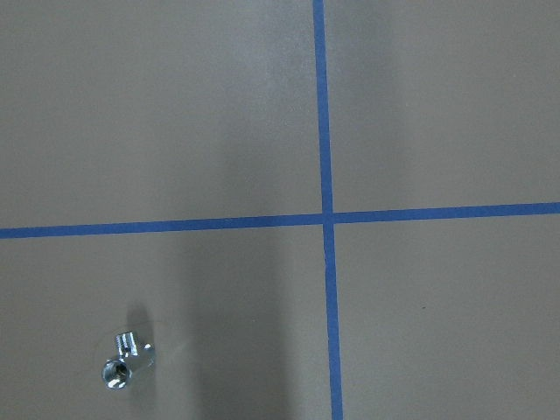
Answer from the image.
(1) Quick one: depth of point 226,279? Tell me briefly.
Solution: The camera is separated from point 226,279 by 383 mm.
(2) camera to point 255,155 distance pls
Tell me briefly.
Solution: The camera sees point 255,155 at a depth of 390 mm.
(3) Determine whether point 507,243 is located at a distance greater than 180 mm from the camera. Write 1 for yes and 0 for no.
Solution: 1
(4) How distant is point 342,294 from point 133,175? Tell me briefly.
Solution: From point 133,175 to point 342,294 it is 232 mm.
